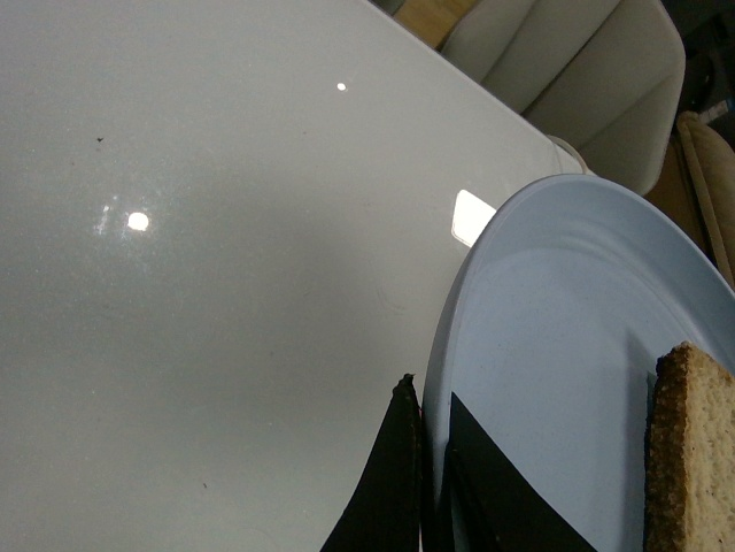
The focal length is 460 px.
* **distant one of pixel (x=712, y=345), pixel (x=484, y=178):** Pixel (x=484, y=178)
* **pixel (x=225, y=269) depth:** 34.2 cm
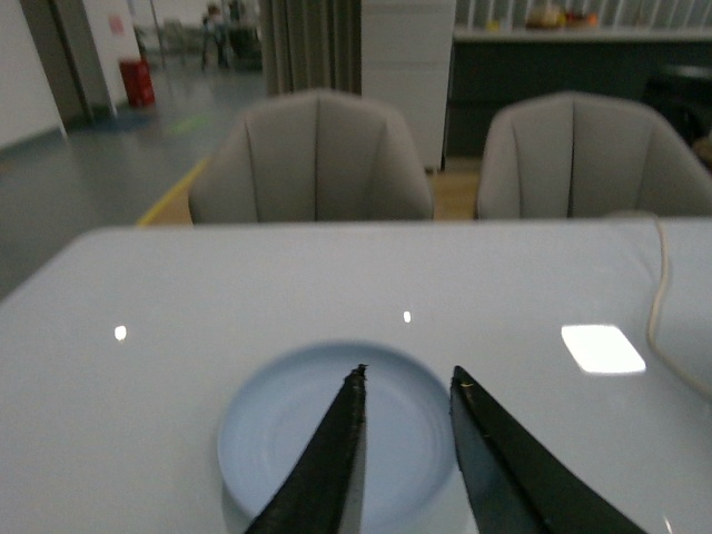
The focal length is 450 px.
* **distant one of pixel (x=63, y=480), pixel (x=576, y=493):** Pixel (x=63, y=480)
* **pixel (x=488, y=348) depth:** 47.5 cm
